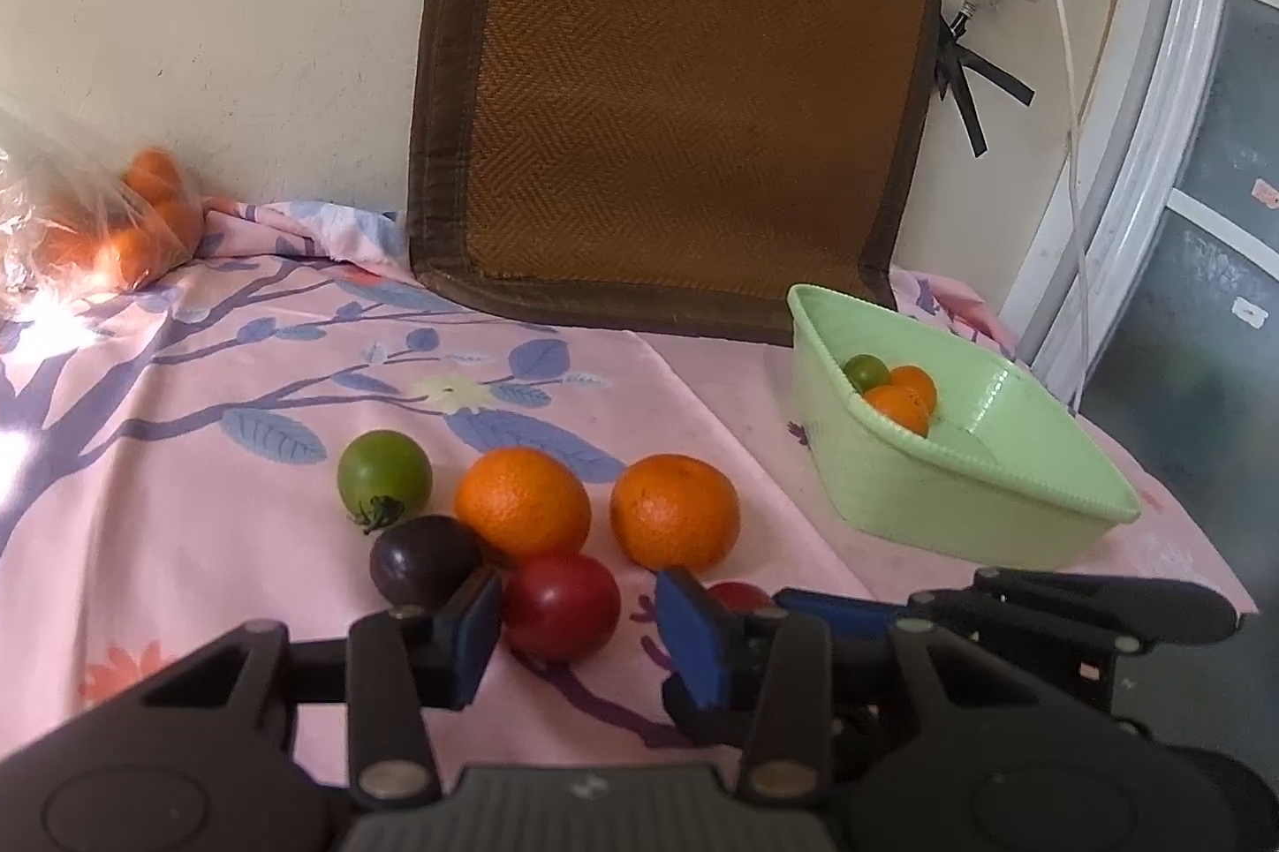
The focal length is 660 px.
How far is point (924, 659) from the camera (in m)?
0.08
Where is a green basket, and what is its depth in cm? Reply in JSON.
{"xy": [1006, 482], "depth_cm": 20.5}
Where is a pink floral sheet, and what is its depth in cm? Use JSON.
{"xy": [113, 486], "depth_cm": 16.1}
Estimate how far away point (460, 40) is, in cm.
32.7
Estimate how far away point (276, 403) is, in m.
0.22
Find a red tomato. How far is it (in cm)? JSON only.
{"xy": [560, 601], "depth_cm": 15.0}
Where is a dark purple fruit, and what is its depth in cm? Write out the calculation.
Pixel: (422, 557)
Edge pixels: (385, 599), (457, 520)
Size in the image = sqrt((457 - 385)^2 + (599 - 520)^2) = 107 px
Actual size: about 2.7 cm
Depth = focal length * actual size / size in the image = 660 * 2.7 / 107 = 16.7 cm
